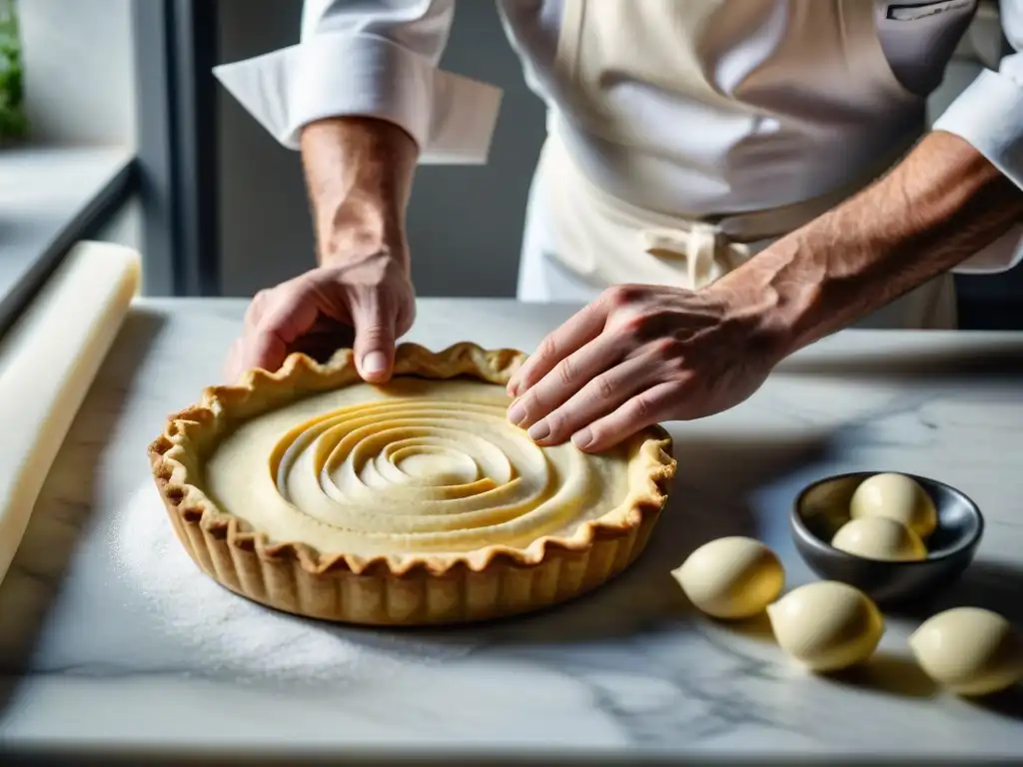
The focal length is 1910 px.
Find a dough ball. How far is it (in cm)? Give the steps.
Pixel: (826, 625)
Edge pixels: (767, 615), (884, 632)
Apparent size = √((884 − 767)² + (632 − 615)²) = 118 px
Actual size ≈ 6.0 cm
Depth = focal length × actual size ÷ apparent size = 1910 × 6.0 ÷ 118 = 97.1 cm
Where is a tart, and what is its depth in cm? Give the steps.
Pixel: (398, 491)
Edge pixels: (153, 470), (659, 511)
Apparent size = √((659 − 153)² + (511 − 470)²) = 508 px
Actual size ≈ 29.4 cm
Depth = focal length × actual size ÷ apparent size = 1910 × 29.4 ÷ 508 = 110.5 cm
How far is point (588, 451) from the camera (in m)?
1.176
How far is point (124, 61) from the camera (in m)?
2.006
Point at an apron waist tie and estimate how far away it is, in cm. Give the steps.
Pixel: (695, 251)
Edge pixels: (639, 238), (743, 261)
Apparent size = √((743 − 639)² + (261 − 238)²) = 107 px
Actual size ≈ 8.4 cm
Depth = focal length × actual size ÷ apparent size = 1910 × 8.4 ÷ 107 = 149.9 cm
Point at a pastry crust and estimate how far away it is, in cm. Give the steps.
Pixel: (390, 572)
Edge pixels: (157, 486), (643, 544)
Apparent size = √((643 − 157)² + (544 − 486)²) = 489 px
Actual size ≈ 26.6 cm
Depth = focal length × actual size ÷ apparent size = 1910 × 26.6 ÷ 489 = 103.9 cm
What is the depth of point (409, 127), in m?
1.500
